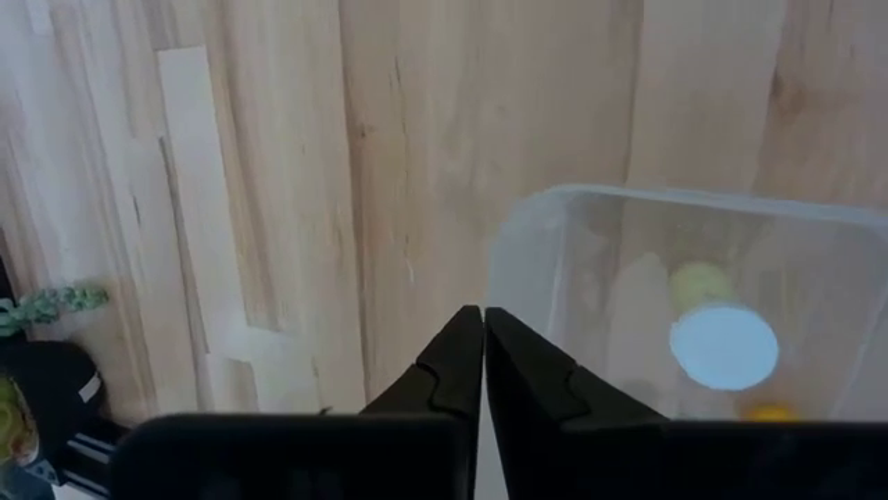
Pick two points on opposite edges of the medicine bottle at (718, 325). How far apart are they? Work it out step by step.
Physical span ≈ 2.5 cm
Edge pixels: (678, 362), (741, 306)
Span in the image = √((741 − 678)² + (362 − 306)²) = 84 px
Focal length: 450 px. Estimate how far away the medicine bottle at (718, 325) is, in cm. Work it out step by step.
Depth = focal length × physical span ÷ span in the image = 450 × 2.5 ÷ 84 = 13.4 cm
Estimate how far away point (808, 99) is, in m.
0.163
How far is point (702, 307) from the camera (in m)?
0.136
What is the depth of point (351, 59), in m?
0.226
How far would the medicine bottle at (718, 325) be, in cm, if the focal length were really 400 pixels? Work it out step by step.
Depth = focal length × physical span ÷ span in the image = 400 × 2.5 ÷ 84 = 11.9 cm
